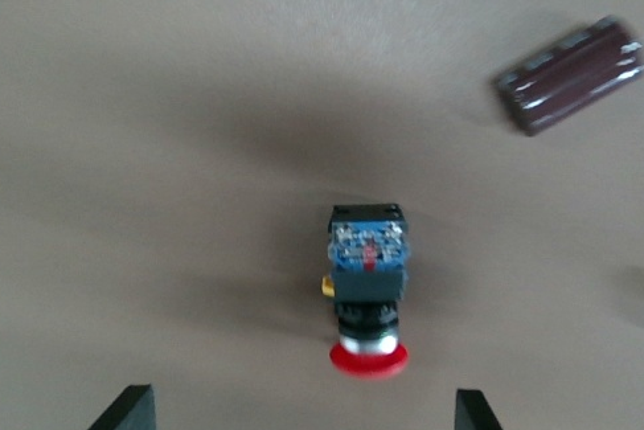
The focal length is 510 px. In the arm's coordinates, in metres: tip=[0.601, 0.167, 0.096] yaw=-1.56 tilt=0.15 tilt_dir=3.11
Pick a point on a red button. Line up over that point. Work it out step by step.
Red button: at (366, 291)
Going straight down, the gripper lands at: (320, 278)
Offset right in the image ≈ 0.022 m
Offset up in the image ≈ 0.006 m (as if seen from straight overhead; perspective puts the point's pixel below the landing spot)
Image right, in the arm's axes = (cos(yaw), sin(yaw)) = (cos(-1.56), sin(-1.56)) = (0.011, -1.000)
Image up, in the arm's axes = (-sin(yaw), cos(yaw)) = (1.000, 0.011)
Move = offset right × image right + offset up × image up = 0.022 × (0.011, -1.000) + 0.006 × (1.000, 0.011) = (0.006, -0.022) m
Goal = tip + move = (0.601, 0.167) + (0.006, -0.022) = (0.607, 0.145) m
Length of the move = √(0.006² + (-0.022)²) = 0.023 m
Lined up before moving (within 0.02 m)? 0.023 ≥ 0.02, so no
